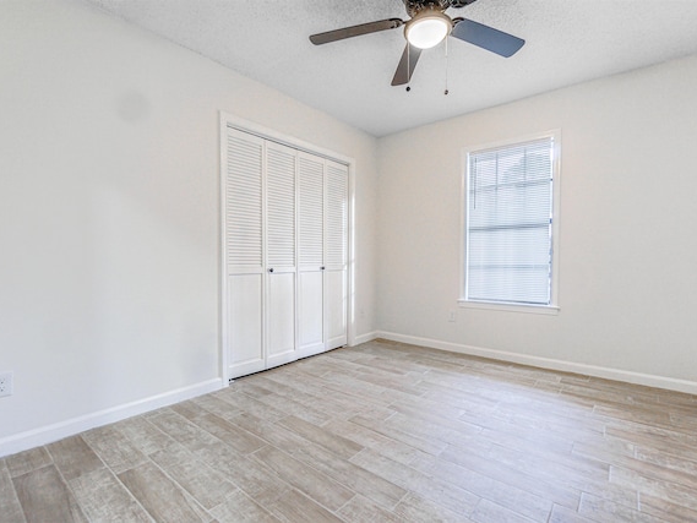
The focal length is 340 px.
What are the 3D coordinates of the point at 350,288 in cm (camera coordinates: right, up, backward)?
(3, -34, -434)

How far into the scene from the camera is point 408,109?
380 centimetres

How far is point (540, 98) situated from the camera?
3478 mm

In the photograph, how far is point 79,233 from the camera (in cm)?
208

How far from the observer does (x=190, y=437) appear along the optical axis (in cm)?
207

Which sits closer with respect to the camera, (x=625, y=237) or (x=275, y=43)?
(x=275, y=43)

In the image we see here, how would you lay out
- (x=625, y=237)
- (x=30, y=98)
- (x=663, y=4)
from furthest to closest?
1. (x=625, y=237)
2. (x=663, y=4)
3. (x=30, y=98)

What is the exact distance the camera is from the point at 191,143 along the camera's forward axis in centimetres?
266

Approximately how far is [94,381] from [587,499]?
2.82 meters

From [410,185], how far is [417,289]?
1.33 meters

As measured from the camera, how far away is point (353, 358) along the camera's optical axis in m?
3.78

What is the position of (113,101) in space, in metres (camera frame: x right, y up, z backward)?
(-1.59, 1.08, -2.24)

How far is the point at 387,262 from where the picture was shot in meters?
4.62

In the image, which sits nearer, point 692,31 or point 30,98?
point 30,98

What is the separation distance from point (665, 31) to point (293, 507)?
3.86m

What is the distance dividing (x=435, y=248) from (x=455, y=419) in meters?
2.23

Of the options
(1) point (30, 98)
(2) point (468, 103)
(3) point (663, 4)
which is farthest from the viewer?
(2) point (468, 103)

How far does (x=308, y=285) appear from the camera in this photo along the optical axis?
12.4ft

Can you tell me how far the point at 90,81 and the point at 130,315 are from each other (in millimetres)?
1553

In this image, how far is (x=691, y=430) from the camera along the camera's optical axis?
2.24 metres

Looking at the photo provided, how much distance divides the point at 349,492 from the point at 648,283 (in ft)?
10.0

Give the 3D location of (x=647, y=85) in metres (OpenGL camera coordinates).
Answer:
(2.53, 1.50, -2.98)

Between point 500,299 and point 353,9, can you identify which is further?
point 500,299
